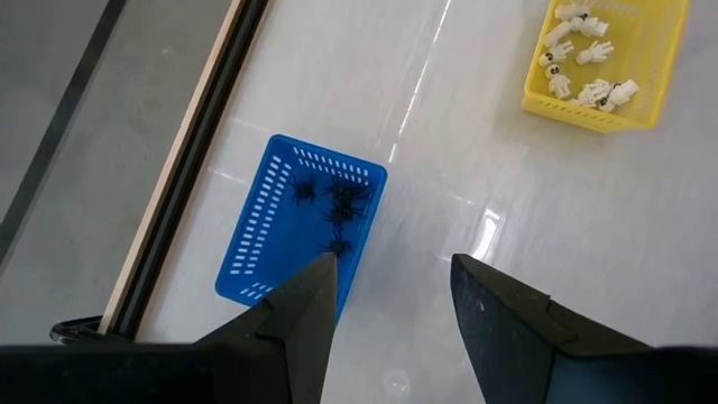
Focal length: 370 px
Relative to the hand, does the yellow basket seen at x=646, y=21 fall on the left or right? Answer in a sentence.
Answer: Relative to my fingers, the yellow basket seen at x=646, y=21 is on my right.
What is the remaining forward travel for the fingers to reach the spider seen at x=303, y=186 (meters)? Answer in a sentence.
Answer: The along-axis distance from the fingertips to the spider seen at x=303, y=186 works out to 0.264 m.
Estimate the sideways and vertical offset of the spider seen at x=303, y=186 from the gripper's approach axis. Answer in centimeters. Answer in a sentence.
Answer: In gripper coordinates, pointing the fingers straight at the spider seen at x=303, y=186 calls for a shift of 7.2 cm to the left and 5.5 cm down.
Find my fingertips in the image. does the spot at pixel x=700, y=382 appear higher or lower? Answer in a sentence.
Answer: In the image, the spot at pixel x=700, y=382 appears lower than the fingertips.
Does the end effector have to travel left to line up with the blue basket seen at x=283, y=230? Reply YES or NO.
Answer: YES
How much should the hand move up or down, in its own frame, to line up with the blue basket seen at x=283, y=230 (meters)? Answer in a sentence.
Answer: In the gripper's own frame, the vertical correction needed to align with the blue basket seen at x=283, y=230 is 0.096 m down.
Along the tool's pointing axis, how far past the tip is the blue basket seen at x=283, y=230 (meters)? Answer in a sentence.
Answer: Along where the gripper points, the separation between its tips and the blue basket seen at x=283, y=230 is 0.245 m.
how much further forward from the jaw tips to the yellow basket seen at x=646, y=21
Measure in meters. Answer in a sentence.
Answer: Only counting the approach direction, the yellow basket seen at x=646, y=21 is forward of the fingertip plane by 0.302 m.
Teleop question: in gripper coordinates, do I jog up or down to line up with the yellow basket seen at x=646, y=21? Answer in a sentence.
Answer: To aim directly at the yellow basket seen at x=646, y=21, the end effector must shift, in its own frame, up.
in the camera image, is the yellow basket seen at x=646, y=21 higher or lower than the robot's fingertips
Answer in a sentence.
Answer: In the camera image, the yellow basket seen at x=646, y=21 appears higher than the robot's fingertips.
